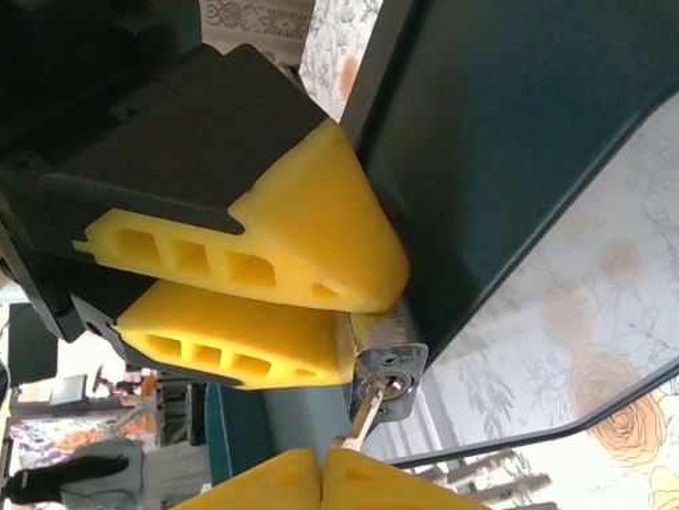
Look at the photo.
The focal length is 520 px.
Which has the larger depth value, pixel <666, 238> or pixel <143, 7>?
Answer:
pixel <666, 238>
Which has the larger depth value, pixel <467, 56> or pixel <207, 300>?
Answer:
pixel <207, 300>
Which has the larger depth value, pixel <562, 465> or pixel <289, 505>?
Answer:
pixel <562, 465>
